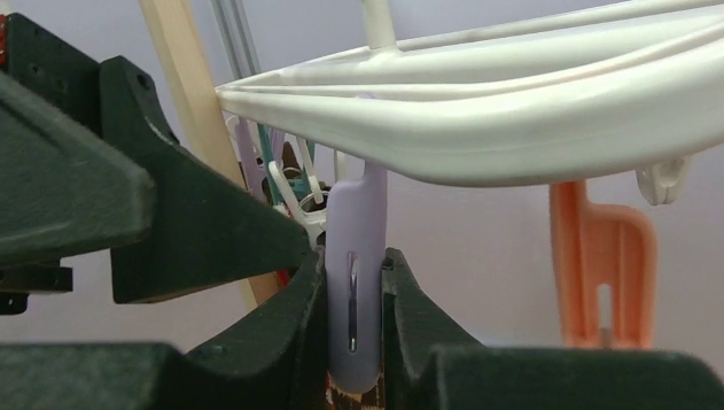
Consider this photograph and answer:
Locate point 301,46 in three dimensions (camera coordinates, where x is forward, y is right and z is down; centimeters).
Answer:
(70.8, -8.6, -22.8)

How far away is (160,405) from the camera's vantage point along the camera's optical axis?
0.117ft

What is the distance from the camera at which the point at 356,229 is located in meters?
0.122

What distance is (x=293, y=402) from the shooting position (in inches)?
2.71

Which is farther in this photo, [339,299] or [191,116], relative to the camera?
[191,116]

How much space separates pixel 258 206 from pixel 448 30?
457 mm

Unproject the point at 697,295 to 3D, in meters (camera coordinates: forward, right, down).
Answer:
(0.510, 0.357, 0.096)

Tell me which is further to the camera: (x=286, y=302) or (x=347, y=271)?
(x=347, y=271)

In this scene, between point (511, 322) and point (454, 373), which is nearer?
point (454, 373)

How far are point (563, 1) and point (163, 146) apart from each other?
44.0 centimetres

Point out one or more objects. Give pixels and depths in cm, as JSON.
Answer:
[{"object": "lilac plastic clip", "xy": [360, 217], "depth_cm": 12.2}]

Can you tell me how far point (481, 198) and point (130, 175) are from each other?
0.575m

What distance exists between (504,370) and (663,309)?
2.014ft

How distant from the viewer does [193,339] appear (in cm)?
74.2

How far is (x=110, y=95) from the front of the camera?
0.646 ft

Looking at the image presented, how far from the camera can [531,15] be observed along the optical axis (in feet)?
1.652

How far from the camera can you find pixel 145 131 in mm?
190

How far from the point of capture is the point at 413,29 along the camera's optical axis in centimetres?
58.9
